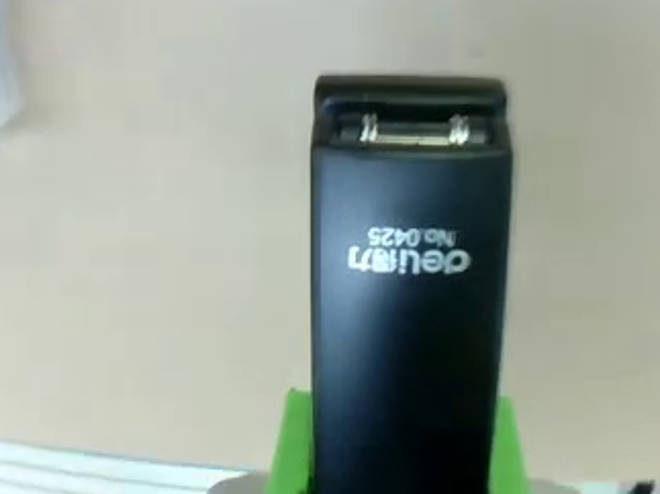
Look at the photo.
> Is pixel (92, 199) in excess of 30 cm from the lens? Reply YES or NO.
YES
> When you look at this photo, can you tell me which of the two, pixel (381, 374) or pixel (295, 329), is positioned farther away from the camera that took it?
pixel (295, 329)
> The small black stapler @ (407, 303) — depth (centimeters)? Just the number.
10.0
